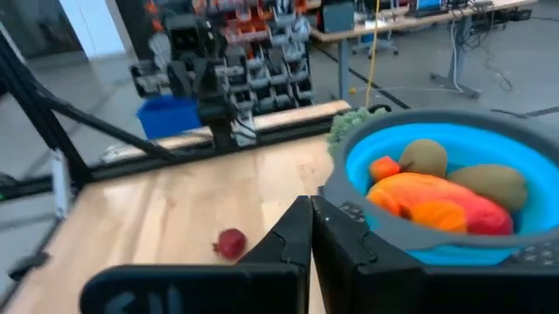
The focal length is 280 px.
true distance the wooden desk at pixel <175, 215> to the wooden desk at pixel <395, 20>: 2342 millimeters.
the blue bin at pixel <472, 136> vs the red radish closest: The blue bin.
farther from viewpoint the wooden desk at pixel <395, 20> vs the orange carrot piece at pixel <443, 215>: The wooden desk.
